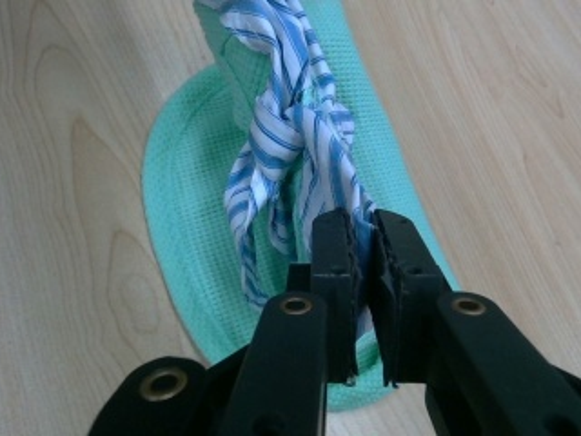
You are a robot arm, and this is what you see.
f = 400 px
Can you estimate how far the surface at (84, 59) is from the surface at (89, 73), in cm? Looks like 0.9 cm.
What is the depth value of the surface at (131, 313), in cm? Roughly 16.2 cm.
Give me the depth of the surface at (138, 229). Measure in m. Estimated at 0.174 m.
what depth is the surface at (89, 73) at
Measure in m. It's roughly 0.196 m from the lens.
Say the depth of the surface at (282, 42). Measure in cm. The surface at (282, 42) sits about 10.0 cm away.
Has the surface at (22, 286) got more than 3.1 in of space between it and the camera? yes
